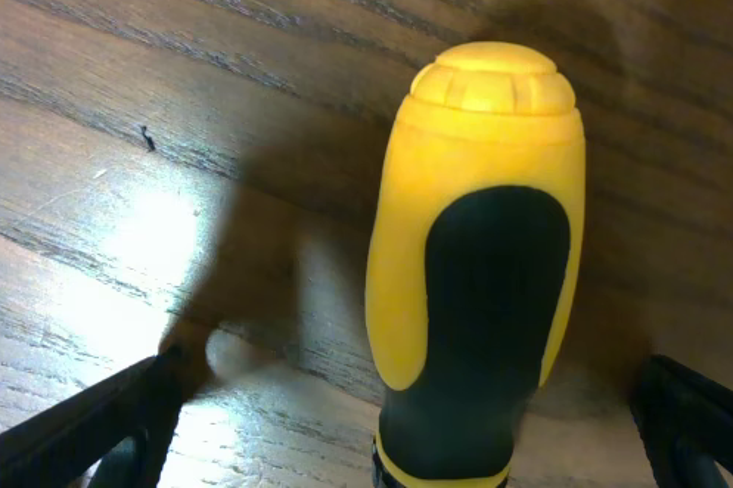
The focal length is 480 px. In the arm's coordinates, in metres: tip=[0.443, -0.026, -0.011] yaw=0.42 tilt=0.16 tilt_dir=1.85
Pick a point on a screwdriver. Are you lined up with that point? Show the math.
Screwdriver: pixel (472, 266)
Where the gripper would land: (400, 396)
Offset right in the picture ≈ 0.009 m
Offset up in the picture ≈ 0.037 m
Picture right, in the arm's axes = (cos(yaw), sin(yaw)) = (cos(0.42), sin(0.42)) = (0.913, 0.408)
Picture up, in the arm's axes = (-sin(yaw), cos(yaw)) = (-0.408, 0.913)
Move = offset right × picture right + offset up × picture up = 0.009 × (0.913, 0.408) + 0.037 × (-0.408, 0.913) = (-0.007, 0.037) m
New position = tip + move = (0.443, -0.026) + (-0.007, 0.037) = (0.436, 0.011) m
Distance to move = √((-0.007)² + 0.037²) = 0.038 m
Lined up (within 0.02 m)? 0.038 ≥ 0.02, so no
